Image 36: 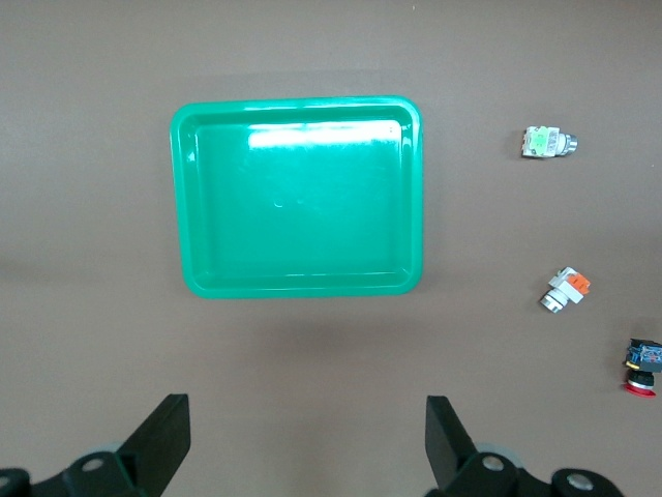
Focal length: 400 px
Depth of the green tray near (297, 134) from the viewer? 0.549 meters
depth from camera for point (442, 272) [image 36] 0.576 meters
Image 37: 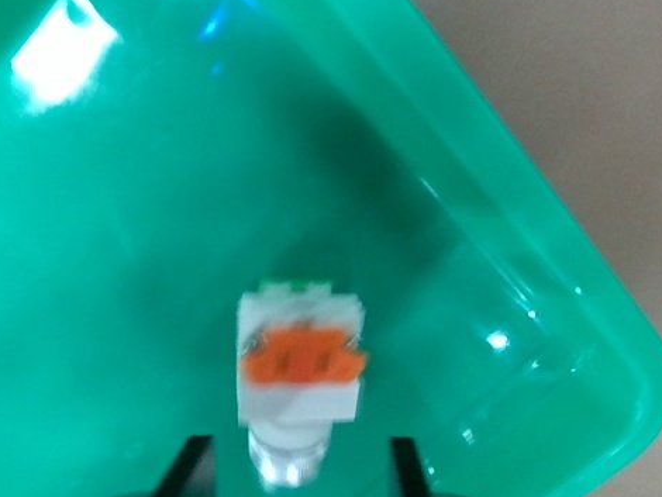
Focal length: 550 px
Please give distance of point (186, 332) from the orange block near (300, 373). 0.045 meters
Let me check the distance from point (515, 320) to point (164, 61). 0.148 meters
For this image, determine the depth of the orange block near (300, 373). 0.162 meters
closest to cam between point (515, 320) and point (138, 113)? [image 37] point (138, 113)
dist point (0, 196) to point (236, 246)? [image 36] 0.351 meters
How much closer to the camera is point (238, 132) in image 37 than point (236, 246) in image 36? 0.420 meters
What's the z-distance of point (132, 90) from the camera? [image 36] 0.546 meters
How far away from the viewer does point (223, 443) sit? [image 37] 0.204 meters
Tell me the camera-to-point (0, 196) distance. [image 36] 0.575 meters
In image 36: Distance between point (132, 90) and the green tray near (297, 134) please 0.235 meters
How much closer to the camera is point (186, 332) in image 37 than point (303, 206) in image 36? 0.384 meters
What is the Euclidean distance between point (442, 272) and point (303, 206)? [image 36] 0.221 meters
